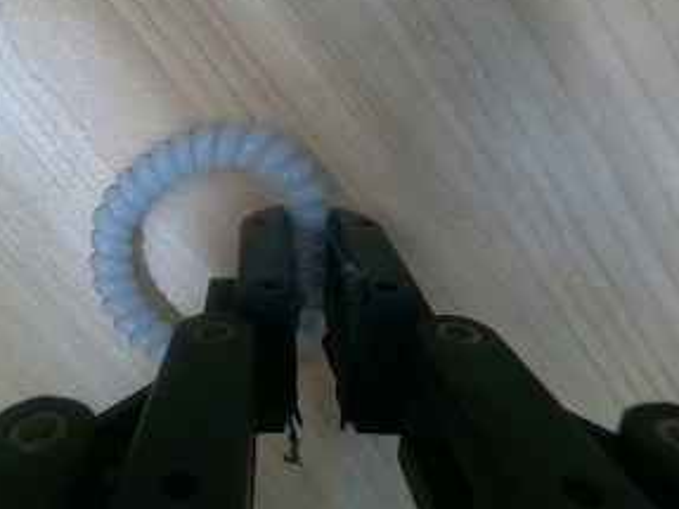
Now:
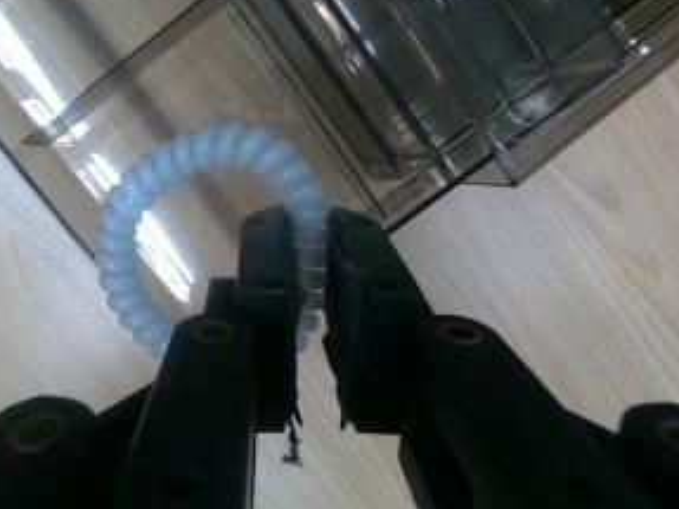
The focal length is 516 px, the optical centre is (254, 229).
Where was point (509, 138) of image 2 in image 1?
moved
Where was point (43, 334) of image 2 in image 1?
[44, 117]
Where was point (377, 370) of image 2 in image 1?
on the gripper
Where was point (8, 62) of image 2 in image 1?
out of view
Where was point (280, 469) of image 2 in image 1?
hidden
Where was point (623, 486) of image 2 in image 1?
on the gripper
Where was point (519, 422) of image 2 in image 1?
on the gripper
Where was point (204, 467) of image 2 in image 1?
on the gripper
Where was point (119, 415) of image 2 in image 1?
on the gripper
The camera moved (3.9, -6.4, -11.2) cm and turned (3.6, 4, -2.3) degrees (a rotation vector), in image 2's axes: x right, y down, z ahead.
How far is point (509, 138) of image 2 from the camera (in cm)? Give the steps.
In image 1: it moved, so can't triangulate
Depth by eye ≈ 12.0 cm
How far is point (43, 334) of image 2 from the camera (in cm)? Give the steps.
In image 1: (44, 117)
Lens distortion: small
With the camera's turn undone = (44, 117) rotated by (-3.6, -4, 2.3) degrees = (8, 138)
Shift in y = 138 - 334 = -196 px
Pixels from centre = 138 - 229 = -91 px
Depth = (focal length × move down - pixels from centre × move ahead) / shift = (516 × (-6.4) - (-91) × (-11.2)) / (-196) = (-3302.4 - 1019.2) / (-196) = -4321.6 / (-196) = 22.0 cm
